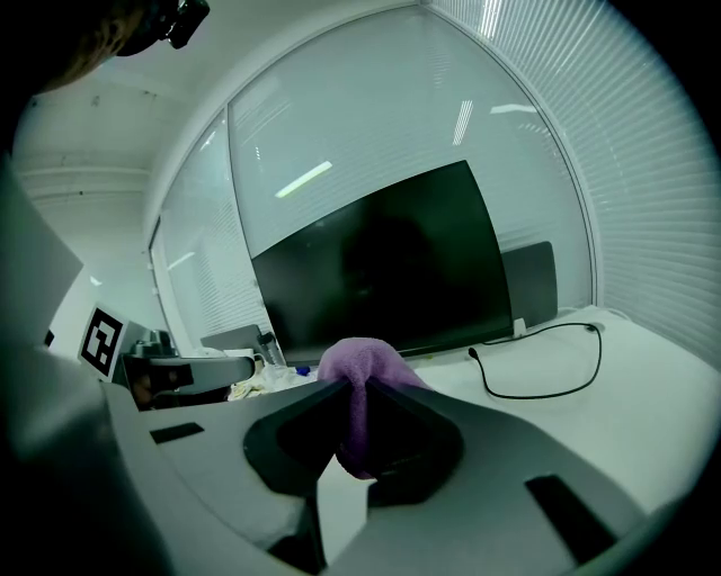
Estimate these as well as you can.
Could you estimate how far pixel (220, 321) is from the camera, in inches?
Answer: Looks like 33.6 in.
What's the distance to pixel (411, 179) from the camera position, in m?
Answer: Roughly 0.292 m from the viewpoint.
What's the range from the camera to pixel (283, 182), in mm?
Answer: Around 561 mm.
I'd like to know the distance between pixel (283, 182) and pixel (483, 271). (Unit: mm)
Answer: The distance is about 715 mm.
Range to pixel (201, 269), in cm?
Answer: Approximately 83.9 cm.
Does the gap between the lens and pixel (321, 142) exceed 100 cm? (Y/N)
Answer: N
